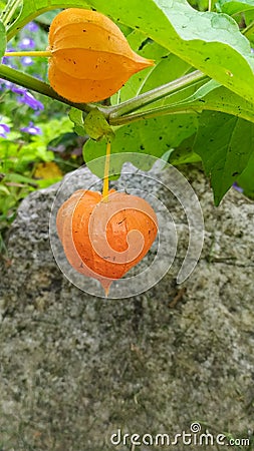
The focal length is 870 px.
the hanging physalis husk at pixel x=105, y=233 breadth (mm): 47
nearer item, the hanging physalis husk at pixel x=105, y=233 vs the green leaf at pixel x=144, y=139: hanging physalis husk
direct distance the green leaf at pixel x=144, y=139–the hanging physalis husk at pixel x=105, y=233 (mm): 135
